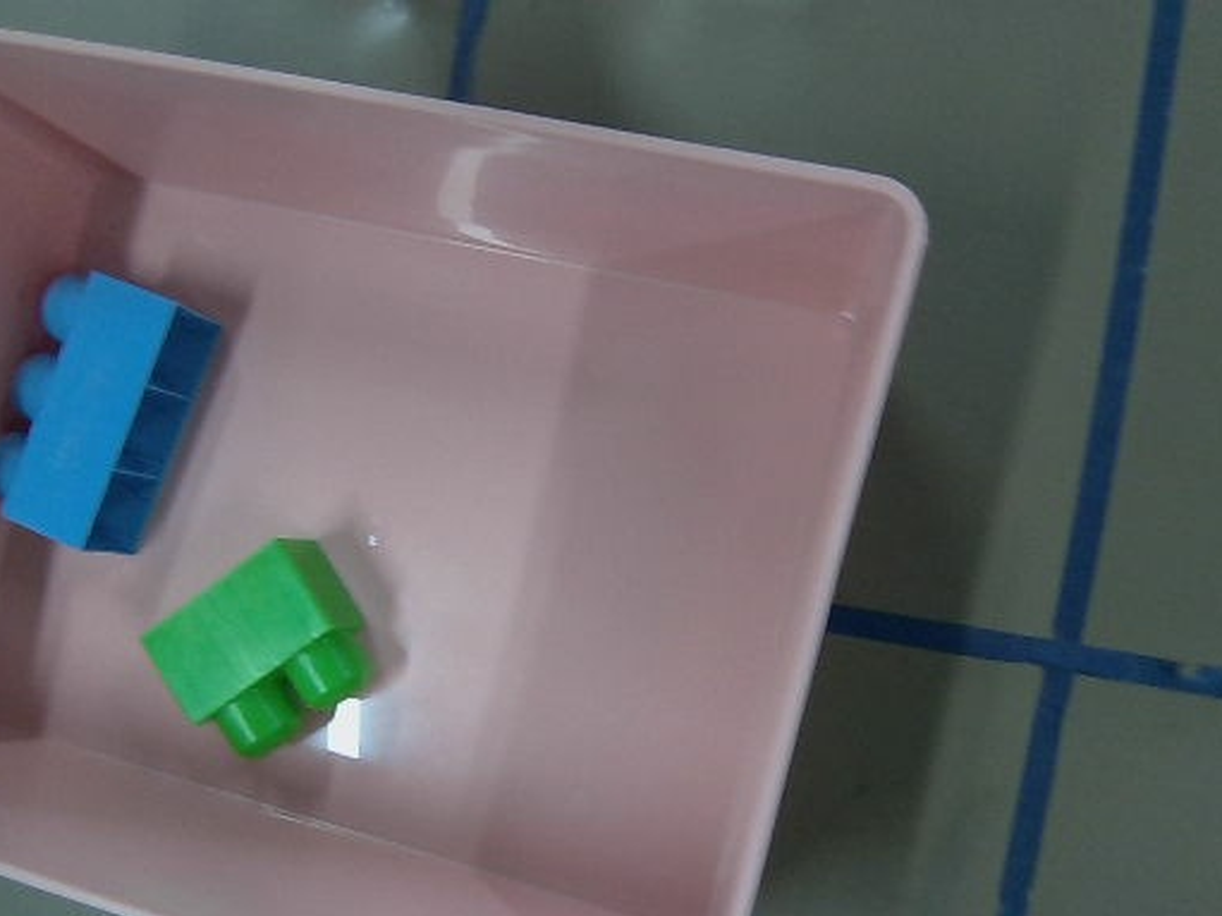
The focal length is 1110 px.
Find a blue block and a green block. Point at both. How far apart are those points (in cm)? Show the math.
Blue block: at (108, 405), depth ≈ 38.0 cm
Green block: at (261, 646), depth ≈ 36.9 cm
Offset in the image plane ≈ 9.9 cm
Depth offset = 38.0 − 36.9 = 1.1 cm
Straight-line distance = √(offset in the image plane² + depth offset²) = √(9.9² + 1.1²) = 10.0 cm
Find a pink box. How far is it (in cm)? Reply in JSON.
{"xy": [553, 371], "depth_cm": 38.7}
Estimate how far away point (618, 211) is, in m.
0.329
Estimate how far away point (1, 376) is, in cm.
39.7
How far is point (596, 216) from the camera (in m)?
0.336
